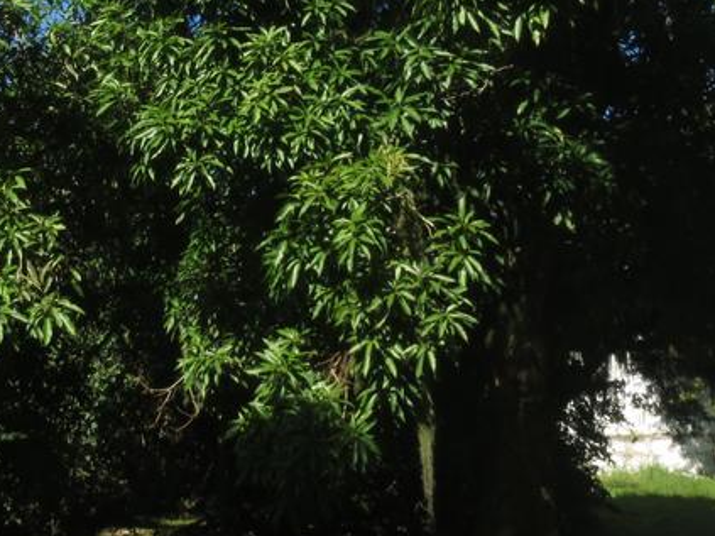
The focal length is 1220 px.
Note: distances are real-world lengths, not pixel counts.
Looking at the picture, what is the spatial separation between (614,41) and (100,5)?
16.9ft

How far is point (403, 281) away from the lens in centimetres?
782

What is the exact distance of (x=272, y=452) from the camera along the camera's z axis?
825 centimetres

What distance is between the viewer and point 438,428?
48.0 ft

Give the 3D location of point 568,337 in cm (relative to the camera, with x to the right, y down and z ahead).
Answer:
(260, 83, 1590)

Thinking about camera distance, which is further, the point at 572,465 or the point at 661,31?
the point at 572,465

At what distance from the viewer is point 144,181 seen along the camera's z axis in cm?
943

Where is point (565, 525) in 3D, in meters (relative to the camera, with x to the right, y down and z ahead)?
(2.78, 3.46, 17.72)

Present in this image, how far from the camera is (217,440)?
52.4ft

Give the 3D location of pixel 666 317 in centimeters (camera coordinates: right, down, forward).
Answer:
(394, 58, 1649)

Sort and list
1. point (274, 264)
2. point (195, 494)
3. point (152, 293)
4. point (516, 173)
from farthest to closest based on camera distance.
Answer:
1. point (195, 494)
2. point (152, 293)
3. point (516, 173)
4. point (274, 264)

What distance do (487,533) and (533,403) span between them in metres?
1.51

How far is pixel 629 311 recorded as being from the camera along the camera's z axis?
16035mm

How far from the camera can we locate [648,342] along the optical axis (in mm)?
17968

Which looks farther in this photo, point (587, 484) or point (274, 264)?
point (587, 484)

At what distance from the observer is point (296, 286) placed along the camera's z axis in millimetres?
8103

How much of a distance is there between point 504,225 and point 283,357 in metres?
2.48

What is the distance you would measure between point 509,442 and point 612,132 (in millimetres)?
3501

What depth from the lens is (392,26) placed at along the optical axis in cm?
1029

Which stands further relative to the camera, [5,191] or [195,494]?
[195,494]

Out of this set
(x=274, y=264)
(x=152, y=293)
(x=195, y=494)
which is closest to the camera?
(x=274, y=264)

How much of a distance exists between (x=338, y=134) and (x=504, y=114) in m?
1.85

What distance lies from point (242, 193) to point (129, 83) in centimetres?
130
